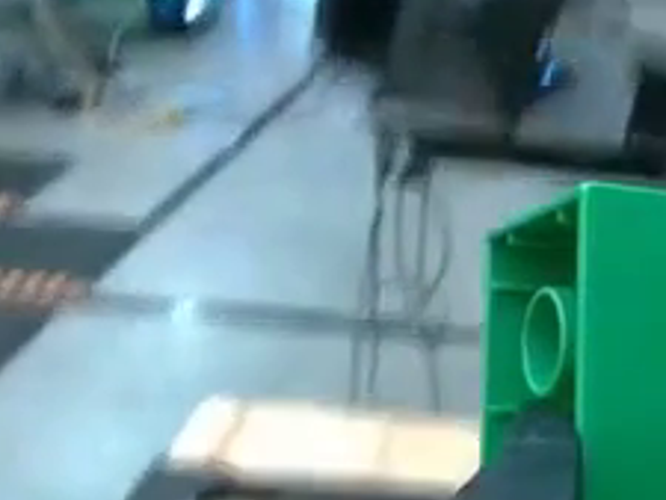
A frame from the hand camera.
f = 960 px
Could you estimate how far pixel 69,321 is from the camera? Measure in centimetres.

276.3 centimetres.

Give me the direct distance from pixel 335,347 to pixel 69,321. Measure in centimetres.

72.2 centimetres.

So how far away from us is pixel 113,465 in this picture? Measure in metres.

2.182 metres.

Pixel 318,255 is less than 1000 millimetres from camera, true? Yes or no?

No.

